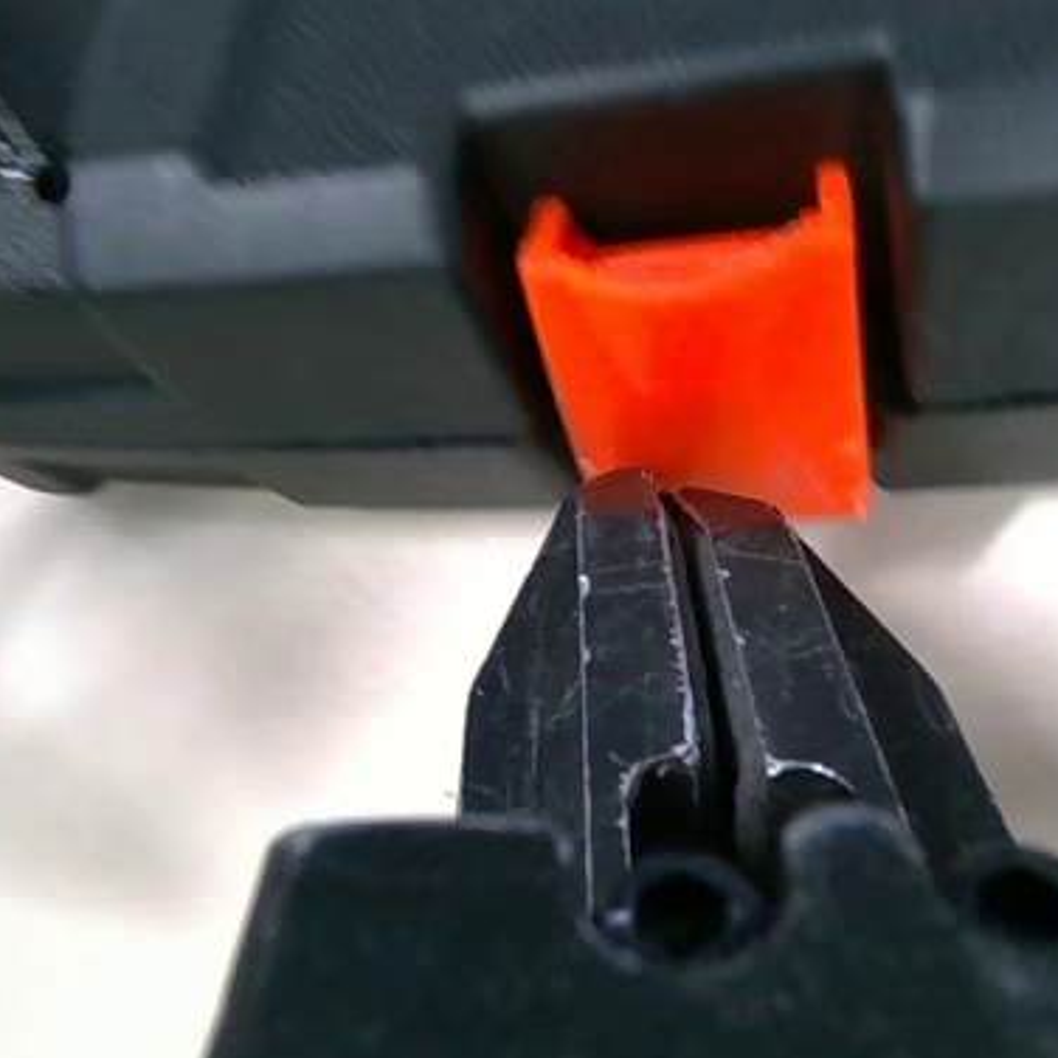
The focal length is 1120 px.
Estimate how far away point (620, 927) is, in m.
0.06
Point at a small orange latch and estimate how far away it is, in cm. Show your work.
Pixel: (704, 347)
Edges: (545, 360), (862, 337)
Size in pixels = √((862 - 545)² + (360 - 337)²) = 318 px
Actual size ≈ 2.6 cm
Depth = focal length × actual size / size in pixels = 1120 × 2.6 / 318 = 9.2 cm
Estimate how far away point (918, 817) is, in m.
0.06
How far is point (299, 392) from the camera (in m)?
0.10
